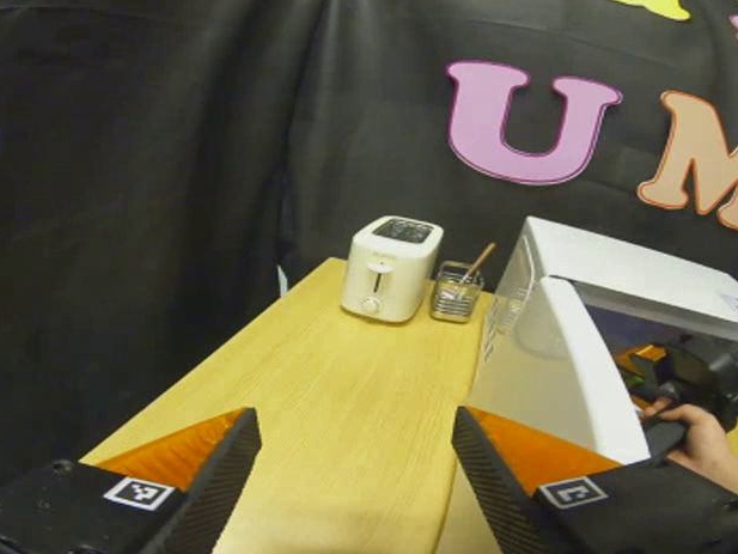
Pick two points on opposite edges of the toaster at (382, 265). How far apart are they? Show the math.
Physical size: about 12.6 cm
Edges: (349, 255), (428, 279)
Apparent size = sqrt((428 - 349)^2 + (279 - 255)^2) = 83 px
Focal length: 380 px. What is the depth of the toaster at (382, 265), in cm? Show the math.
Depth = focal length * physical size / apparent size = 380 * 12.6 / 83 = 57.7 cm
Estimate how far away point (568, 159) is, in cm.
58.6
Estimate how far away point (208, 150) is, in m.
0.561
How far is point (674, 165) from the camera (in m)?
0.494
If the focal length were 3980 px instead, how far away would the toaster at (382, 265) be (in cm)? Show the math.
Depth = focal length * physical size / apparent size = 3980 * 12.6 / 83 = 604.2 cm
